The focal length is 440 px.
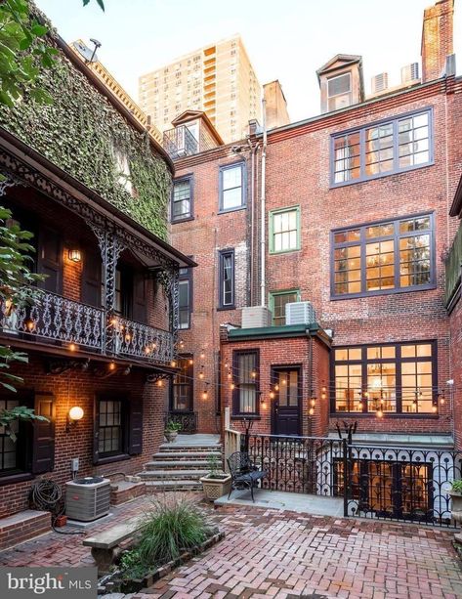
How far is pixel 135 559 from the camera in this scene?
5730 millimetres

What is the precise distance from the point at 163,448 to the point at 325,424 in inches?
197

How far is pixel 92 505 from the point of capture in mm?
8125

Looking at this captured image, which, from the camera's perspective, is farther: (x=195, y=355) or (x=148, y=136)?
(x=195, y=355)

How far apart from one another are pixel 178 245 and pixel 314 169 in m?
6.27

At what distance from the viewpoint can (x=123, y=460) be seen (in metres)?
10.7

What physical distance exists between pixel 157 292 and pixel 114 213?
4294 mm

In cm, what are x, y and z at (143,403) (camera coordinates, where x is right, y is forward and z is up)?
(-236, 1179, -278)

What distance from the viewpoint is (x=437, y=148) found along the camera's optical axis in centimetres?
1399

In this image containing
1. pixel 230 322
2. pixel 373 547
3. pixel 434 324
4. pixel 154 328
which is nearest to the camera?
pixel 373 547

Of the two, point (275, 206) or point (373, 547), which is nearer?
point (373, 547)

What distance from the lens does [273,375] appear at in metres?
12.9

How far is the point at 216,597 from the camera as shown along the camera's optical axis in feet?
16.2

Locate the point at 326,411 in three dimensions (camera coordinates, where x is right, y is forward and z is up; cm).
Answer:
(303, 1387, -355)

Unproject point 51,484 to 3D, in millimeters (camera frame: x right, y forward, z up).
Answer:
(-3410, 8320, -3503)

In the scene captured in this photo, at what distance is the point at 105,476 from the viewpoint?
10.0 meters

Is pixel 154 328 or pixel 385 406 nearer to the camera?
pixel 154 328

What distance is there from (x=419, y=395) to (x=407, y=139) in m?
8.36

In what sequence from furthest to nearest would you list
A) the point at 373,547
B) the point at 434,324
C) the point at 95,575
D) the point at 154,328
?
the point at 434,324 > the point at 154,328 > the point at 373,547 > the point at 95,575

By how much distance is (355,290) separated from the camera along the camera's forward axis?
14.9 meters

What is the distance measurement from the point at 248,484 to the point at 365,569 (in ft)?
13.6

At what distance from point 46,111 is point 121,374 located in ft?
20.2

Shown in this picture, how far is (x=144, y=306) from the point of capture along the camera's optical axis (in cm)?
1224
